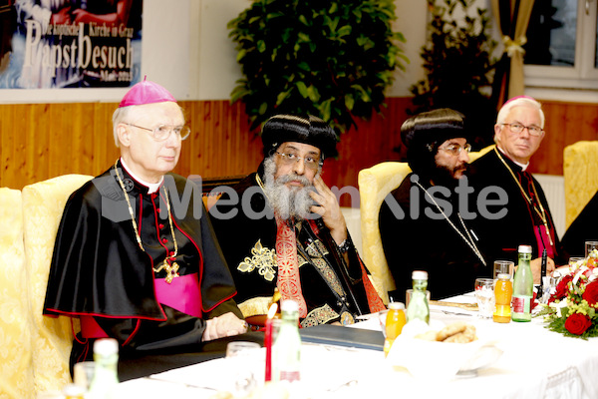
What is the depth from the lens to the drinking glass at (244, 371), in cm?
198.8
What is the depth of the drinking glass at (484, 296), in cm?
311.7
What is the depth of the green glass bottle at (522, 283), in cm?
319.1
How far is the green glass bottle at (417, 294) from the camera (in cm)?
262.9
